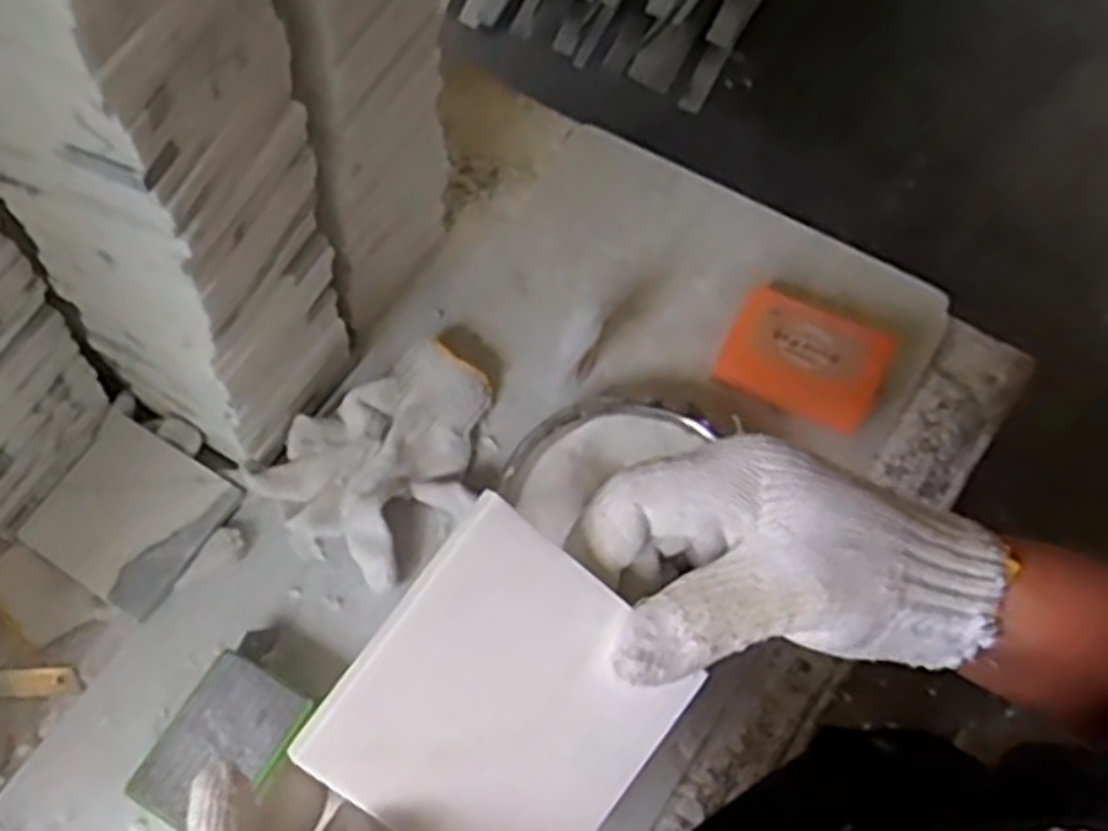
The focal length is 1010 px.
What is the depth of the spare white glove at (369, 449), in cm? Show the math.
Edges: (478, 366), (302, 546)
Physical span ≈ 15.4 cm
Span in the image = sqrt((478 - 302)^2 + (546 - 366)^2) = 252 px
Depth = focal length * physical span / span in the image = 1010 * 15.4 / 252 = 61.7 cm
